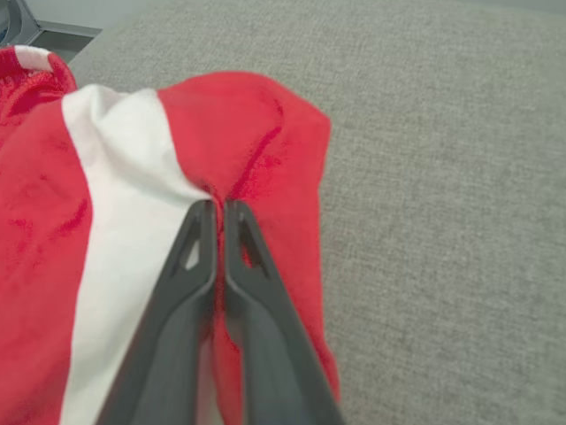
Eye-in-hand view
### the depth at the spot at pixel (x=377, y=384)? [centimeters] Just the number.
12.7

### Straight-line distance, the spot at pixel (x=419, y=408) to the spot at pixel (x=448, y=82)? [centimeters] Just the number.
13.0

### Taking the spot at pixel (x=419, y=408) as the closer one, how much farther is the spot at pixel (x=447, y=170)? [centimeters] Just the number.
4.1

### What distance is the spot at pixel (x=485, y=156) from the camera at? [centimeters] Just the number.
16.9

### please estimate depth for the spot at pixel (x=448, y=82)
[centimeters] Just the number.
19.1

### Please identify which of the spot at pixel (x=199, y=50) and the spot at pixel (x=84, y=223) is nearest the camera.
spot at pixel (x=84, y=223)

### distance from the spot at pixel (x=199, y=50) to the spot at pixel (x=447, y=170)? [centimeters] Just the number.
13.4

